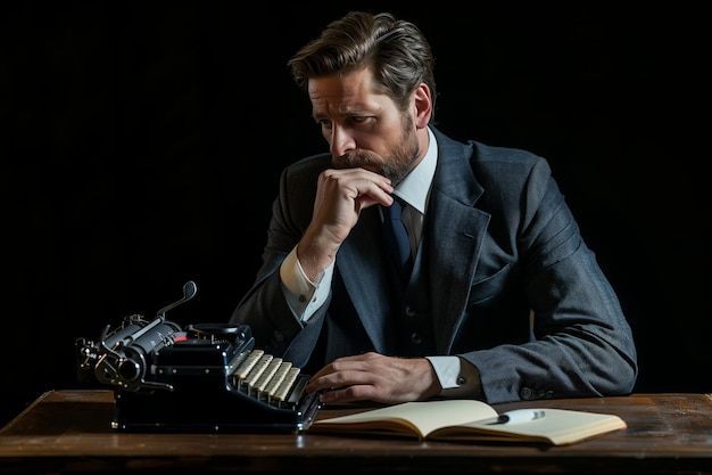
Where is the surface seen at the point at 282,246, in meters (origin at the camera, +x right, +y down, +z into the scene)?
(-0.24, 0.03, 3.66)

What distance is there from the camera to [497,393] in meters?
2.94

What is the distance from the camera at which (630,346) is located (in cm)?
320

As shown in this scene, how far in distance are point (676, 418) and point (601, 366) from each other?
14.3 inches

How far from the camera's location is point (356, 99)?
11.2 feet

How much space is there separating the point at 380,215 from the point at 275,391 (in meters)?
1.00

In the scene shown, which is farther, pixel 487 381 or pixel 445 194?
pixel 445 194

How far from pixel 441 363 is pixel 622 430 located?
0.54 meters

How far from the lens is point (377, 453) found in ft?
7.90

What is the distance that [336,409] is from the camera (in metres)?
2.86

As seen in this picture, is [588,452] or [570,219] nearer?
[588,452]

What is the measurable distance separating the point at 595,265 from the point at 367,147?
2.54 ft

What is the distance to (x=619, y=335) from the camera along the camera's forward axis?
10.5 ft

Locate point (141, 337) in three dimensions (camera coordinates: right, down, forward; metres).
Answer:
(-0.52, 0.24, 2.72)

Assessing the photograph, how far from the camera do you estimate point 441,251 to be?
345cm

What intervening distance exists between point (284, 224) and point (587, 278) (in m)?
1.01

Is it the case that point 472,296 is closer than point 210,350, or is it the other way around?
point 210,350

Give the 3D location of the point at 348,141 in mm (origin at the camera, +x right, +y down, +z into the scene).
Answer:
(-22, -288, 3404)

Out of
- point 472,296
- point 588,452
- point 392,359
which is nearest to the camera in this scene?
point 588,452

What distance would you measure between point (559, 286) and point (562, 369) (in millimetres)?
372

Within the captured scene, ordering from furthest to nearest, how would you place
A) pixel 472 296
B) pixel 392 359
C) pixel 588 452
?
pixel 472 296
pixel 392 359
pixel 588 452

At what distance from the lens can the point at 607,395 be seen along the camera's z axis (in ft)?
10.1

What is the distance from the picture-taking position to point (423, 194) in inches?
141
